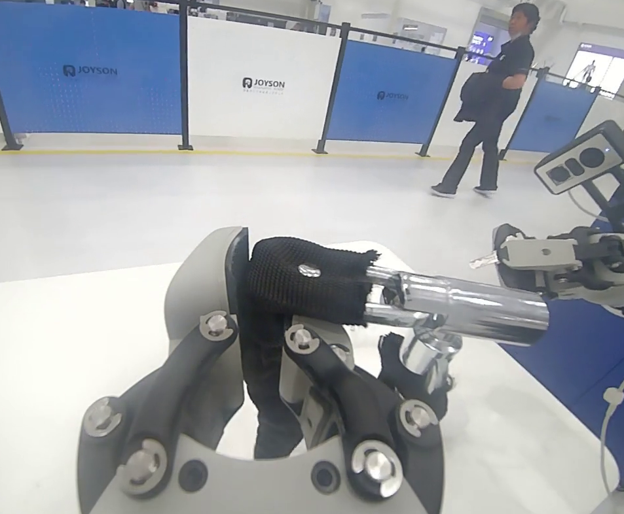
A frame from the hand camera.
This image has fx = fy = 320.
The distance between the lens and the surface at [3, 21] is 1.846 metres.
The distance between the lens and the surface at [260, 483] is 0.057 metres.
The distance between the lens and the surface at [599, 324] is 1.077 metres.
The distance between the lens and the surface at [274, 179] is 2.797 metres.
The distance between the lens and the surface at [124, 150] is 2.692 metres.
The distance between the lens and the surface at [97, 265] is 1.427 metres.
